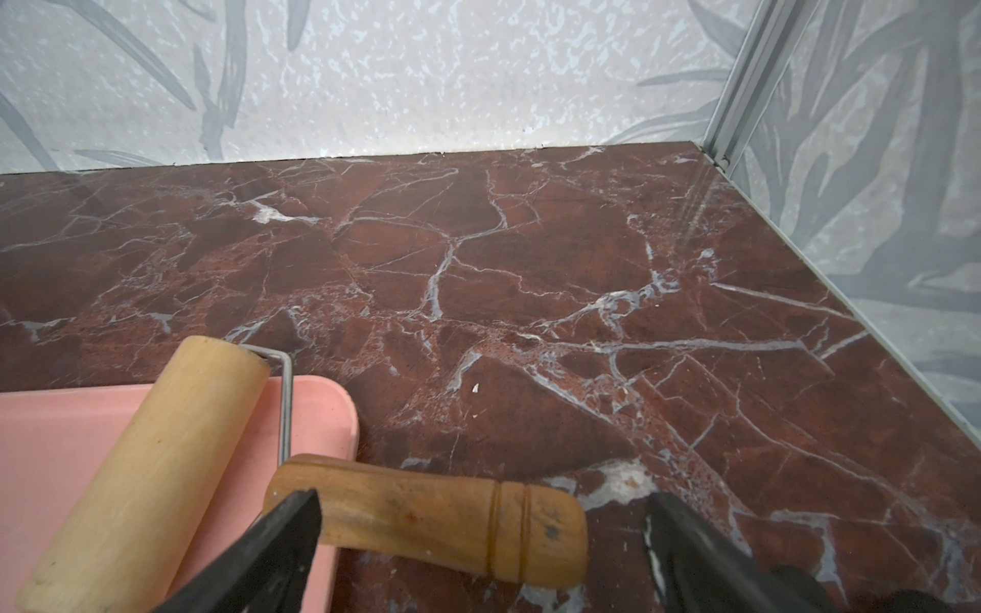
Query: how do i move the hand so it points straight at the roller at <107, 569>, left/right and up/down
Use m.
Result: Just 0.128 m to the left and 0.040 m down.
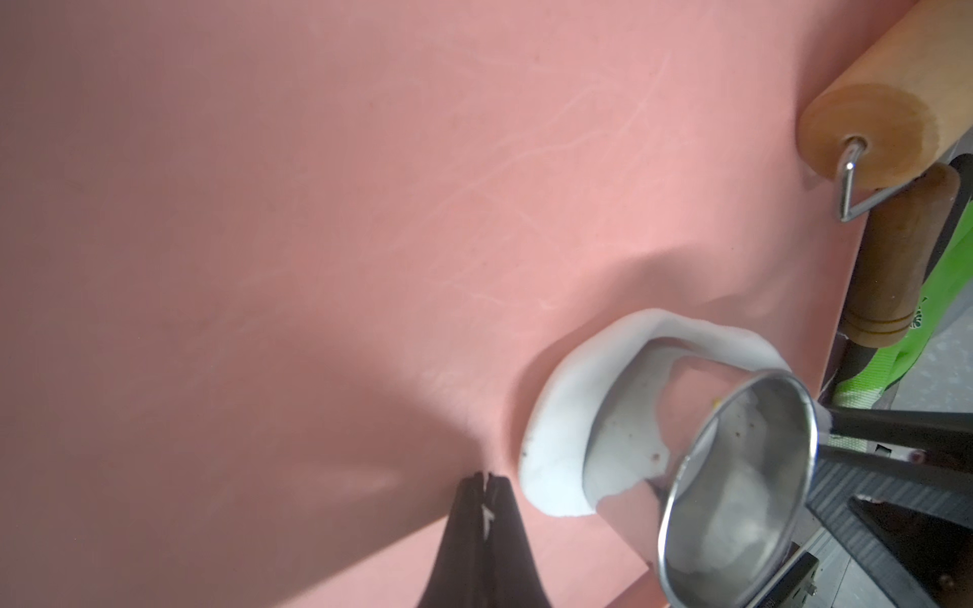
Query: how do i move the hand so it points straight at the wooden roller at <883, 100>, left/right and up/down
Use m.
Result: Just 0.127 m to the right and 0.093 m up.
